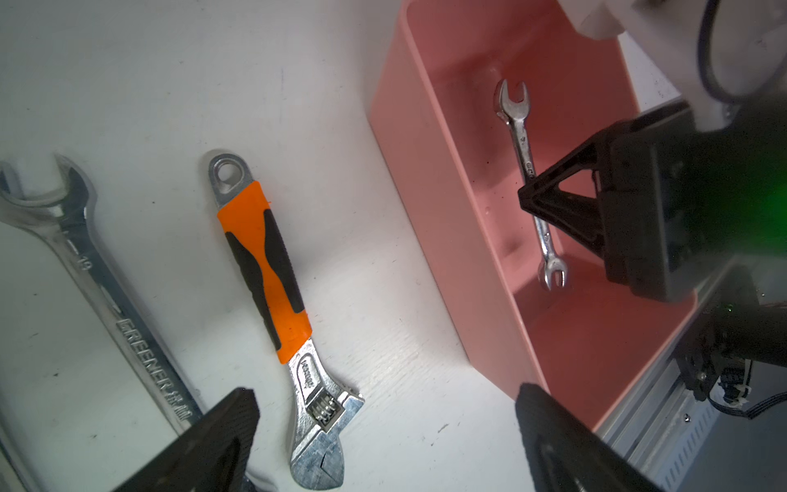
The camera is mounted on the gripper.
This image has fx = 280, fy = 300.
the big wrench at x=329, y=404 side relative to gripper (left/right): Left.
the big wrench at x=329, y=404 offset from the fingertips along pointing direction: 0.049 meters.
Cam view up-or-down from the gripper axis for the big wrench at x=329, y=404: Down.
